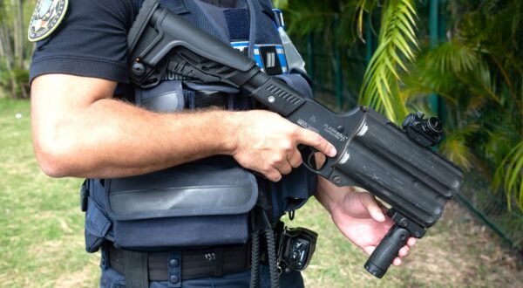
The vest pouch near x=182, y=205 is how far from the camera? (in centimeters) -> I'd estimate 129.9 cm.
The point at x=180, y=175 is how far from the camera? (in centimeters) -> I'd estimate 131.4 cm.
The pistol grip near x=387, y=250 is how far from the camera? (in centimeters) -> I'd estimate 142.3 cm.
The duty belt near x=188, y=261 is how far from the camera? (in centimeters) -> I'd estimate 134.5 cm.
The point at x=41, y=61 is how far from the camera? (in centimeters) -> I'd estimate 120.1 cm.
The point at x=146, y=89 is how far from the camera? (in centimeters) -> I'd estimate 130.9 cm.
